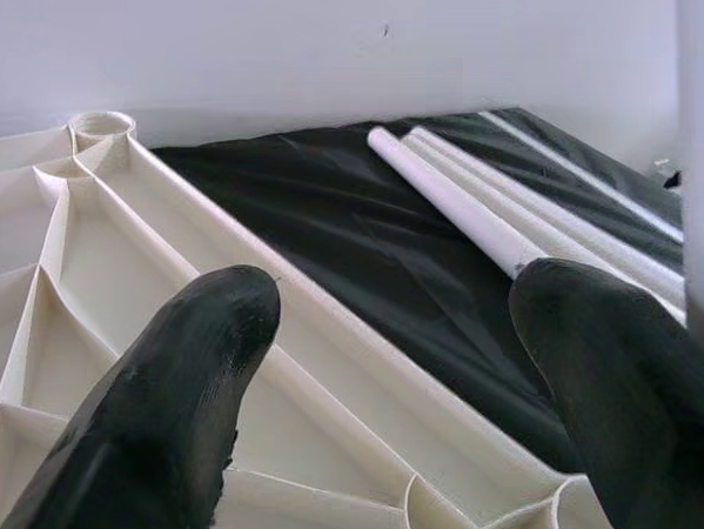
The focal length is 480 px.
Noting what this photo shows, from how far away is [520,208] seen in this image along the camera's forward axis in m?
0.517

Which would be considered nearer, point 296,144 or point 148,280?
point 148,280

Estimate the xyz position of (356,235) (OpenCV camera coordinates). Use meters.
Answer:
(0.005, -0.029, 0.475)

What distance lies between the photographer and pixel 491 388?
0.354 metres

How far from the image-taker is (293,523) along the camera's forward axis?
22.9cm

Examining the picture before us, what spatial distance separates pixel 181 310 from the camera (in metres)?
0.075

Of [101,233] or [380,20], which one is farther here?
[380,20]

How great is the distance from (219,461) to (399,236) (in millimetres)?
419

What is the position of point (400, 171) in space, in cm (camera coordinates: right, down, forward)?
(5.6, -11.0, 55.9)

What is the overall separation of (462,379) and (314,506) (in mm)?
156

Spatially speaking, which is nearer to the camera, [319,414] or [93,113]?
[319,414]

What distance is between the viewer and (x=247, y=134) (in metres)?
0.565

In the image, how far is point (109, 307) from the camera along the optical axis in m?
0.331

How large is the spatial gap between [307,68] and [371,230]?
229mm

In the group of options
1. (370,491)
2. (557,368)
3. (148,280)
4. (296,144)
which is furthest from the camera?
(296,144)

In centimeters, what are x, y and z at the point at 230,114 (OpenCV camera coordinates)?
(-13.6, -16.9, 53.6)

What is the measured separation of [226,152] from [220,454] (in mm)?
493

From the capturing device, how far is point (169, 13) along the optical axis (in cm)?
43.8

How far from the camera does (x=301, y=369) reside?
301mm

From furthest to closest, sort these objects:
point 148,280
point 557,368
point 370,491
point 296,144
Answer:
point 296,144 → point 148,280 → point 370,491 → point 557,368

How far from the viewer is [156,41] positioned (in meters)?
0.443

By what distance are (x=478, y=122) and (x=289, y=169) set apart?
15.12 inches

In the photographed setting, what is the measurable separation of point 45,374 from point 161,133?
290 mm
